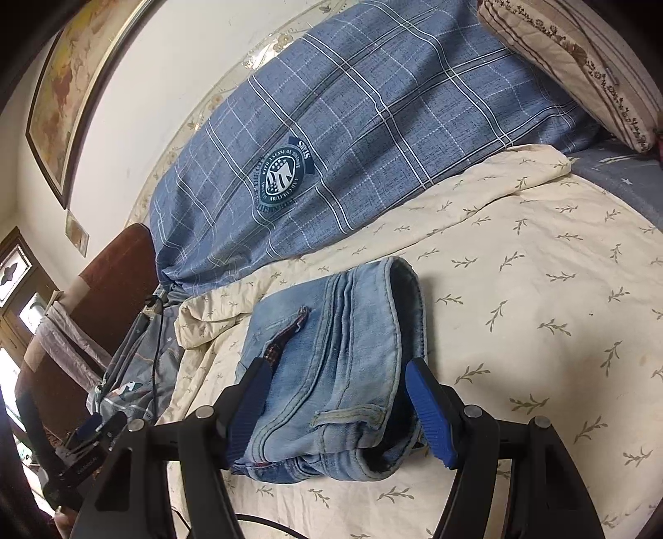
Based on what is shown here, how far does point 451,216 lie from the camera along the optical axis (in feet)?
0.952

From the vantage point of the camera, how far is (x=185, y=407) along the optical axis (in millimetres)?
412

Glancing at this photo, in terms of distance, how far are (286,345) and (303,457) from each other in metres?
0.107

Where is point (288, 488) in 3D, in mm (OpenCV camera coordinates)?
(-45, 184, 186)

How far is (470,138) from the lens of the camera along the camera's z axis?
0.303m

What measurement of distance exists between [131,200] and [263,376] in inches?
52.64

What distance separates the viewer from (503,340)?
0.158 m

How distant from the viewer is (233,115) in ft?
1.437

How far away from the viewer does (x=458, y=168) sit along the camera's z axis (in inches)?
12.83

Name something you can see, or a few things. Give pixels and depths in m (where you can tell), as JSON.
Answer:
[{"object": "striped pillow", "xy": [580, 62]}, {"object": "jeans", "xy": [332, 365], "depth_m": 0.201}]

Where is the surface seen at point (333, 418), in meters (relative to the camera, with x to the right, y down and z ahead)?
(-0.002, 0.076, 0.142)

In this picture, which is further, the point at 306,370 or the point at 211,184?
the point at 211,184

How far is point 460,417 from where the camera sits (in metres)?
0.072

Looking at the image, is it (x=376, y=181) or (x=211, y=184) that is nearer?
(x=376, y=181)

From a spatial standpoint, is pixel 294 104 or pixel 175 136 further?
pixel 175 136

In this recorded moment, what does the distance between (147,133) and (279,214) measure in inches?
33.41

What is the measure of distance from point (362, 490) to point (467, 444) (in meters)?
0.139

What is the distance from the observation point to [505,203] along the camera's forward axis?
0.234 metres
